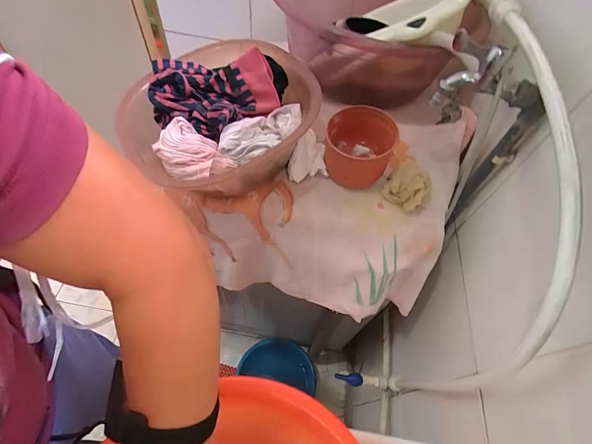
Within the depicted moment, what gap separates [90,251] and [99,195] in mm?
32

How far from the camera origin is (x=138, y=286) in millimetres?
192

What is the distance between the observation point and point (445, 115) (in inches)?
22.09

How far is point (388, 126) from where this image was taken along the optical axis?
468mm

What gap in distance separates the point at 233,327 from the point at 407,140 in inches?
33.93

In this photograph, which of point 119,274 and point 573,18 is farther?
point 573,18

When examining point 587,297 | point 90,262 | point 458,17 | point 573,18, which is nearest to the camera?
point 90,262

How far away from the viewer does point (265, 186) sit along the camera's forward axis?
0.511 metres

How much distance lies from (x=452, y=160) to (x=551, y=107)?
235 mm

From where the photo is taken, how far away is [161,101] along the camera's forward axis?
0.476 m

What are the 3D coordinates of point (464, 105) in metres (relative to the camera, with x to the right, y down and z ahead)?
(0.310, -0.215, 0.594)

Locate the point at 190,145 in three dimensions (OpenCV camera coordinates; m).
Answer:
(-0.150, -0.108, 0.451)

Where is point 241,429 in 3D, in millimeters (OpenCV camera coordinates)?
(-80, 303, 445)

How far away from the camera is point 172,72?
47.9 centimetres

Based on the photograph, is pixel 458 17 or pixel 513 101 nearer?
pixel 513 101

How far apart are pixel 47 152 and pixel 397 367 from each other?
0.796 meters

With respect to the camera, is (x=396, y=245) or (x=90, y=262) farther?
(x=396, y=245)

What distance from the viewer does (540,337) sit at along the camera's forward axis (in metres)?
0.309

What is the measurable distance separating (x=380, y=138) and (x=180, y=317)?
40.6cm

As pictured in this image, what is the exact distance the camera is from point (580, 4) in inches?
15.14

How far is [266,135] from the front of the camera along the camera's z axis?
47.9 centimetres

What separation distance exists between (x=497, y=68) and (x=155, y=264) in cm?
42.8

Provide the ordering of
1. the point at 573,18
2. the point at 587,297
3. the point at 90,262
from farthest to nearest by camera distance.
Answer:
the point at 573,18 > the point at 587,297 > the point at 90,262
